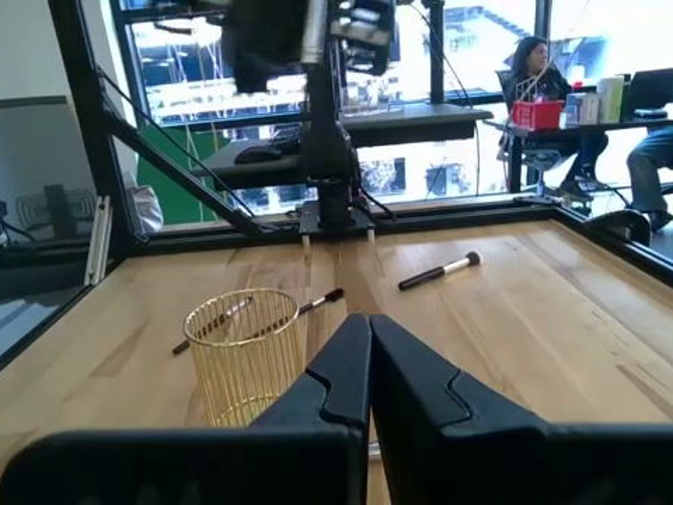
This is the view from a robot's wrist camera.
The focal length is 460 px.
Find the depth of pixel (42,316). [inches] 22.1 inches
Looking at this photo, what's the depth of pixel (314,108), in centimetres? 68.4 centimetres
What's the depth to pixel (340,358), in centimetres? 7.9 centimetres
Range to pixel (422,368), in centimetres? 7.6 centimetres
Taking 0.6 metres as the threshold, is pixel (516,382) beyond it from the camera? no
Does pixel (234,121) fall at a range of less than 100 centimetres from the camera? no
